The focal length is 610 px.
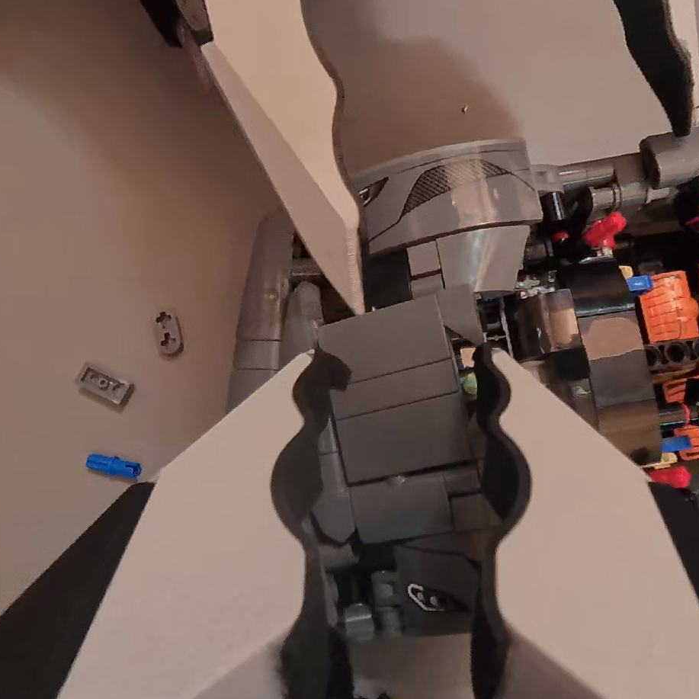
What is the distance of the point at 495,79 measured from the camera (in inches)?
9.13

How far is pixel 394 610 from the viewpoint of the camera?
145 mm

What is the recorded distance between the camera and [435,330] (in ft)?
0.477

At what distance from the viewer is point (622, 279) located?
16.2 cm

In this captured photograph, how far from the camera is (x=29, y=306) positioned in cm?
21.4

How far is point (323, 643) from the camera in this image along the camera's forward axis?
7.5cm
